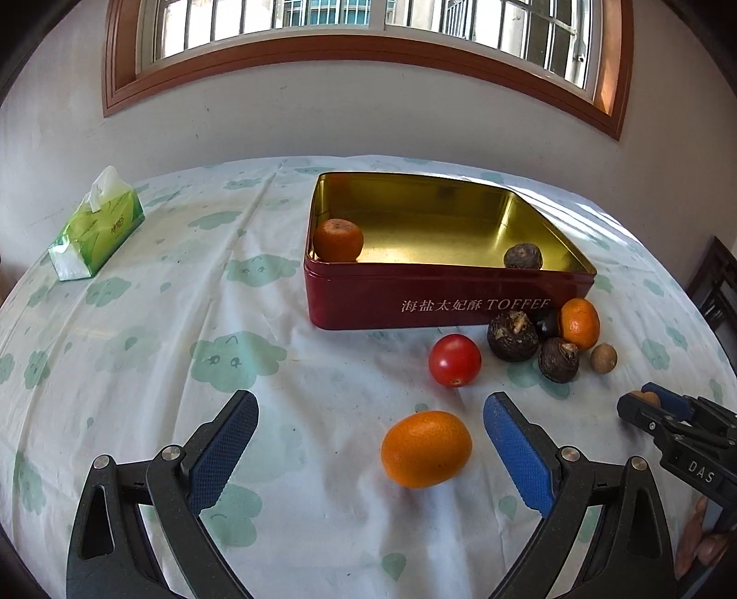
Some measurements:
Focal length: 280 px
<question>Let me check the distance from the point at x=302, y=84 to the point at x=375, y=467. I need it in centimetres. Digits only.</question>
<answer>69.3</answer>
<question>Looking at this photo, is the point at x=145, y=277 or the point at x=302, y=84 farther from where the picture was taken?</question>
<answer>point at x=302, y=84</answer>
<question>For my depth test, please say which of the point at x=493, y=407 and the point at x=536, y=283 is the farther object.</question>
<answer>point at x=536, y=283</answer>
